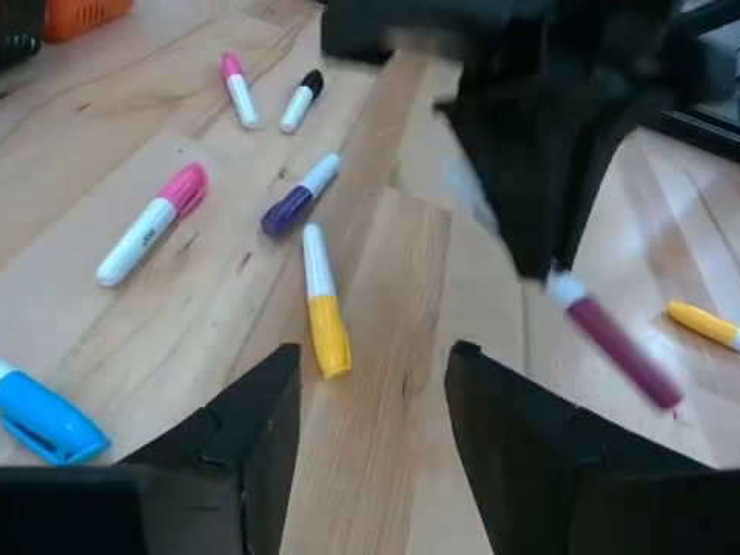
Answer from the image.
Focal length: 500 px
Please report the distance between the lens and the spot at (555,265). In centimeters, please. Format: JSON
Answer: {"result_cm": 19}
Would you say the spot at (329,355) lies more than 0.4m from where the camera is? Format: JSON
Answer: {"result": false}
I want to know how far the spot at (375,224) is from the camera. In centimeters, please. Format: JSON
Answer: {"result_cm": 28}
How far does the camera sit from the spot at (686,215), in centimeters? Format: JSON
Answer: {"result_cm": 42}
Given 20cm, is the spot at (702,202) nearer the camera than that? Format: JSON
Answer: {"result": false}
